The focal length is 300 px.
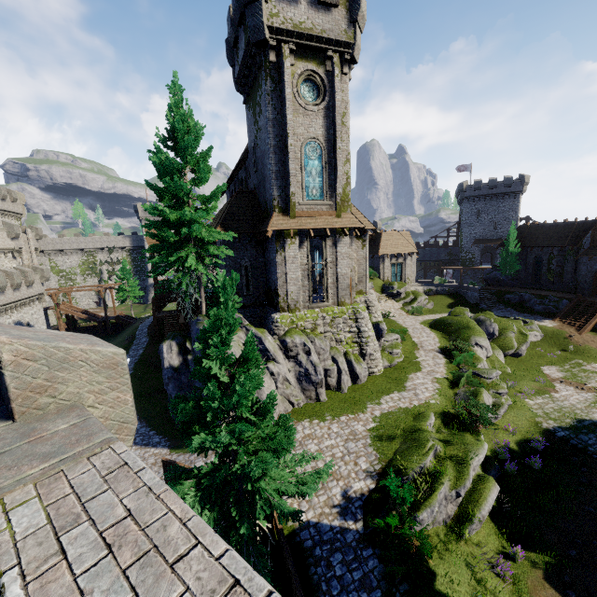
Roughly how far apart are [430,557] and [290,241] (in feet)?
54.7

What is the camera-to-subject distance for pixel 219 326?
28.2ft

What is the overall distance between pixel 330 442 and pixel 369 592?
20.0 feet

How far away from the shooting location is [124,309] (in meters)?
68.6

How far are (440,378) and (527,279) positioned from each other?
34954mm

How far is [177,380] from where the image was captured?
2281 cm

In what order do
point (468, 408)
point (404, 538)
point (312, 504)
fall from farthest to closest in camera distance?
point (468, 408) → point (312, 504) → point (404, 538)

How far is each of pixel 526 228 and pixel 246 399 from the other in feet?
175

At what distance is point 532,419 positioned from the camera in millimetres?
19203

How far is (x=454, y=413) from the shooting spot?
18109 mm

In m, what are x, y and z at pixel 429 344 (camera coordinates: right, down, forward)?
(11.61, 4.09, 26.45)

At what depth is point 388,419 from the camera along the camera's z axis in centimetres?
1670

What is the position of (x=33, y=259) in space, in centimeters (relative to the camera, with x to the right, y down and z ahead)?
(-4067, -593, 4575)

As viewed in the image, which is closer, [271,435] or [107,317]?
[271,435]

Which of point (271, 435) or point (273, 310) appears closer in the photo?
point (271, 435)

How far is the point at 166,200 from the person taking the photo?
16.3m

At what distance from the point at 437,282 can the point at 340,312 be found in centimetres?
4022

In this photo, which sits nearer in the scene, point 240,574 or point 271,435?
point 240,574

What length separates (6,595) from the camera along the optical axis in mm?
1656

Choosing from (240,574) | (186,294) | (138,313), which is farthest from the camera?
(138,313)

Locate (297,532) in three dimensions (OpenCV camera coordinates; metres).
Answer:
(-0.05, 9.09, 11.61)

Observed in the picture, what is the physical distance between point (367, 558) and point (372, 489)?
245 centimetres

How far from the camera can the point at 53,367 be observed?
358cm
